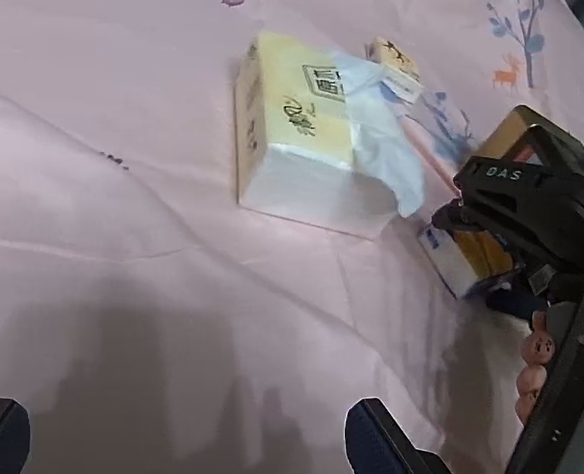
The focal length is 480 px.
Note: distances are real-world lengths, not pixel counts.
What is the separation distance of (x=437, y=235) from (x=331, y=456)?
170 millimetres

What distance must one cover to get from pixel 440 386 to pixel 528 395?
7.6 cm

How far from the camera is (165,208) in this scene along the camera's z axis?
22.0 cm

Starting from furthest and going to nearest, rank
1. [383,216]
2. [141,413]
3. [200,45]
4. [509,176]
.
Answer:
1. [200,45]
2. [383,216]
3. [509,176]
4. [141,413]

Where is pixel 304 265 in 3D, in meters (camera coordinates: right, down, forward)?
(0.006, 0.015, 0.247)

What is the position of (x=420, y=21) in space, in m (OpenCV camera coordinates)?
(0.190, -0.298, 0.603)

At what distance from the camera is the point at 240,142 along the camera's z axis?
0.898 feet

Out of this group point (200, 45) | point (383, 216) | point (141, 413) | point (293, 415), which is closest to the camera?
point (141, 413)

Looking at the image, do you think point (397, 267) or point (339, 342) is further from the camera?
point (397, 267)

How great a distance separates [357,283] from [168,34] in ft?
0.74

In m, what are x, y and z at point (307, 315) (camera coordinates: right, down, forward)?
(0.008, 0.037, 0.224)

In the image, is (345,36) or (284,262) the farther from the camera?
(345,36)

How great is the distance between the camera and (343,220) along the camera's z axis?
0.27 m

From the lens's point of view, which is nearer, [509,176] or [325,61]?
[509,176]

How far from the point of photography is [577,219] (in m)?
0.17

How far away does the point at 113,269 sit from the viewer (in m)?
0.19

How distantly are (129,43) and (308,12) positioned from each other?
0.24m

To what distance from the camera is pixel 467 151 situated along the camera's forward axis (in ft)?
1.48

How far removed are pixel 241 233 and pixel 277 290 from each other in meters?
0.04

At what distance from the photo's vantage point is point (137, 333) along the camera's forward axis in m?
0.18

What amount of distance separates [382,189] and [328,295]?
6.3cm

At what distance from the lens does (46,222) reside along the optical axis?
185 mm

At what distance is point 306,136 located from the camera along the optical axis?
23.4cm
